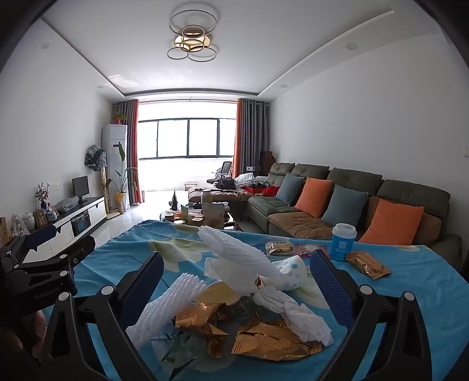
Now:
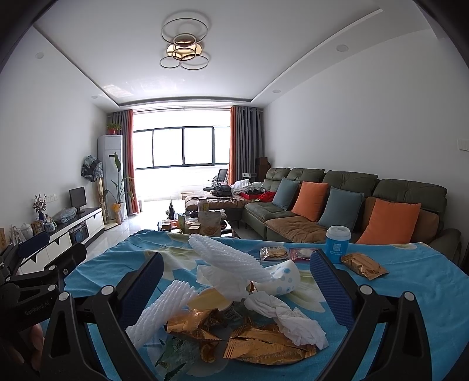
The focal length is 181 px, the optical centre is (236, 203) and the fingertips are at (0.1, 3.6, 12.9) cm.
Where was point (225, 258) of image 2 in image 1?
[236, 251]
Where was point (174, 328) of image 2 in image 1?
[183, 323]
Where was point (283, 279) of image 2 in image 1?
[290, 274]
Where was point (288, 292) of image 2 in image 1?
[294, 288]
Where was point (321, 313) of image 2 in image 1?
[326, 310]
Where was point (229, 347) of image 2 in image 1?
[237, 342]
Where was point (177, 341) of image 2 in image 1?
[185, 336]
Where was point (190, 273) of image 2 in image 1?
[195, 265]
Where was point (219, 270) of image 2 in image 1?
[229, 263]
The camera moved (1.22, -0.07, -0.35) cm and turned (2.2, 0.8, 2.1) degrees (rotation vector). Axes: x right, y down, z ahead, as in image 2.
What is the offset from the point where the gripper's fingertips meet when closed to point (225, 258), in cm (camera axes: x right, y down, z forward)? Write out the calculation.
In image 1: (236, 251)
Lens distortion: small
Corrected for the turn = (236, 251) rotated by (-2.2, -0.8, -2.1) degrees = (235, 259)
Shift in x = 235 - 225 = 10 px
Pixels from centre = 235 - 236 = -1 px
Depth = (focal length · move right - pixels from centre · move ahead) / shift = (181 · 1.22 - (-1) · (-0.35)) / 10 = (220.82 - 0.35) / 10 = 220.47 / 10 = 22.0 cm
Right of the camera ≈ -1.3 cm
Down from the camera ≈ 7.0 cm
Offset = (right, down, depth) - fingertips = (-1.3, 7.0, 22.0) - (0.1, 3.6, 12.9) = (-1.4, 3.4, 9.1) cm
Between the fingers? no
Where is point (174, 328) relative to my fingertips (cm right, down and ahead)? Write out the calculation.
In image 1: (183, 323)
Lens distortion: too large to triangulate
Estimated depth ≈ 13.9 cm
Right of the camera ≈ -6.1 cm
Down from the camera ≈ 12.4 cm
Offset = (right, down, depth) - fingertips = (-6.1, 12.4, 13.9) - (0.1, 3.6, 12.9) = (-6.2, 8.8, 1.0) cm
Between the fingers? no
